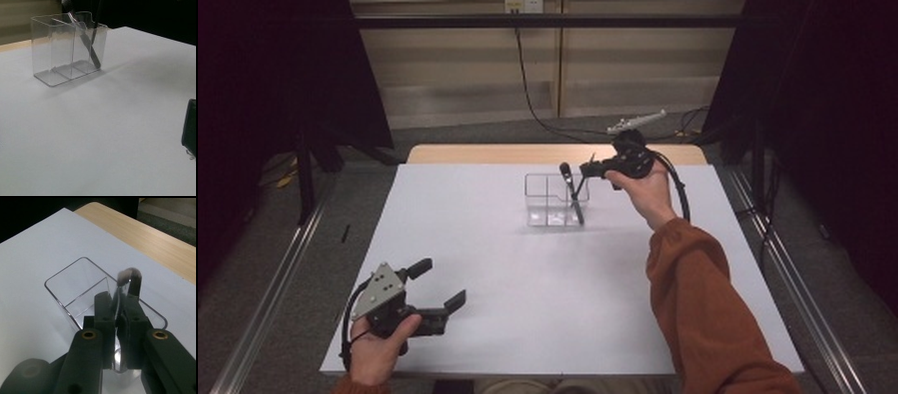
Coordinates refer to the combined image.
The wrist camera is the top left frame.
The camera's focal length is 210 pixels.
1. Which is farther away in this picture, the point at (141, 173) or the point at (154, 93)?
point at (154, 93)
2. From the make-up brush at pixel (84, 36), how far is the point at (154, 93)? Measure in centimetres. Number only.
15
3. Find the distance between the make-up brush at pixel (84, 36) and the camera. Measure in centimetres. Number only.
33
